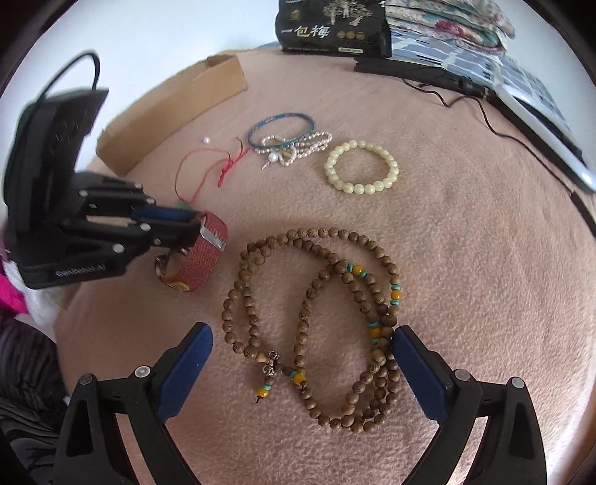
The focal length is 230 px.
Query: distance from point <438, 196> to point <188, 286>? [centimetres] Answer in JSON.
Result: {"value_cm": 18.6}
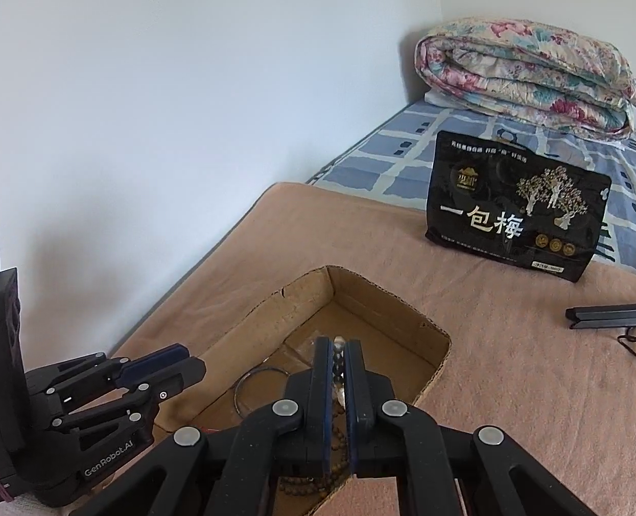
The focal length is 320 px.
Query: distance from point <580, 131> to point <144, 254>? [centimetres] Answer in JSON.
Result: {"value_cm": 111.5}
